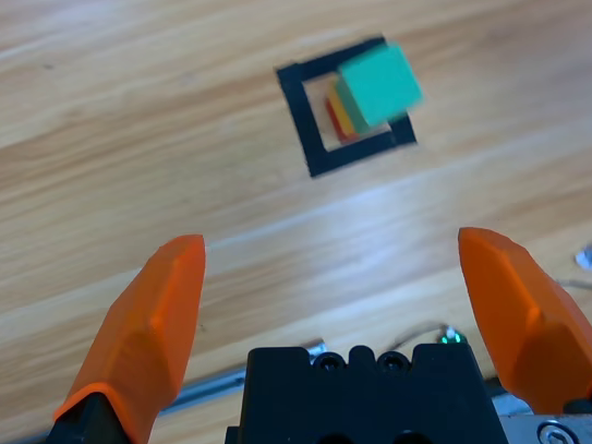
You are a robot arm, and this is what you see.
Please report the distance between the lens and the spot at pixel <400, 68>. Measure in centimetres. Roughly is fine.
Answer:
29 centimeters.
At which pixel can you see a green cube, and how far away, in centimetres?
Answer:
<378, 83>, 29 centimeters
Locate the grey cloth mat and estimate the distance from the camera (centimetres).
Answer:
No grey cloth mat visible.
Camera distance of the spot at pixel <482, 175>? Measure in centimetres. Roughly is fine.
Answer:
39 centimeters.
